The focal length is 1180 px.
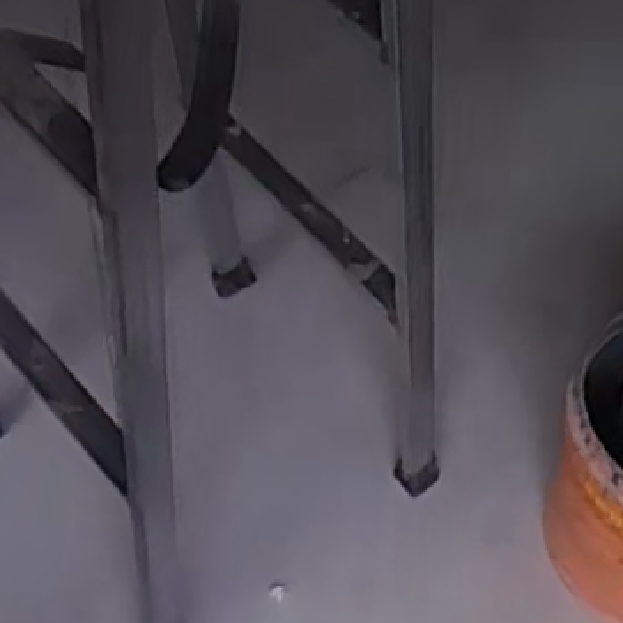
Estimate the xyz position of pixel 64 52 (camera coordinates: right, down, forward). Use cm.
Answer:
(-19.7, -20.7, 96.0)

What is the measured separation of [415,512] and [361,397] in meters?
0.194

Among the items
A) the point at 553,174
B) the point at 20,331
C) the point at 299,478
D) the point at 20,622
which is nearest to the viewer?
the point at 20,331

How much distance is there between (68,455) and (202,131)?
0.610 metres

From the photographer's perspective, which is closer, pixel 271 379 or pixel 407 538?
pixel 407 538

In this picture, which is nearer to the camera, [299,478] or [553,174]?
[299,478]

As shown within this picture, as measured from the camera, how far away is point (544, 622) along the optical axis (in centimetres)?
151.5

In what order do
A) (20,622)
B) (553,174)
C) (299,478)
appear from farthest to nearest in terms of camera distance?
(553,174), (299,478), (20,622)

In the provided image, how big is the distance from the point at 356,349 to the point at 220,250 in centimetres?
25.9

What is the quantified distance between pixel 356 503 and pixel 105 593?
0.362 m

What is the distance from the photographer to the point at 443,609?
1.560 meters

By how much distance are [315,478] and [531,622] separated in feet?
1.216

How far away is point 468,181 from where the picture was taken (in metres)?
1.715

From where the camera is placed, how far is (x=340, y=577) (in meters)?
1.608

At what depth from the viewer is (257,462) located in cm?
174.8

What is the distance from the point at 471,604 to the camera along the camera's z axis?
1.546 m

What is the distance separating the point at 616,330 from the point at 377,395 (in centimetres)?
39.3

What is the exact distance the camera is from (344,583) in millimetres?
1602

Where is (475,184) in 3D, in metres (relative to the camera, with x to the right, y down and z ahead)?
(0.242, -0.186, 1.721)

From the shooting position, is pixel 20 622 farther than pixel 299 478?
No

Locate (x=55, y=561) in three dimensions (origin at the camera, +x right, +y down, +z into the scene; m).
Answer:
(-0.329, 0.324, 1.549)

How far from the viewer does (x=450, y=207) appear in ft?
5.712

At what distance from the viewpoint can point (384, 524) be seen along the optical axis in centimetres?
162.4
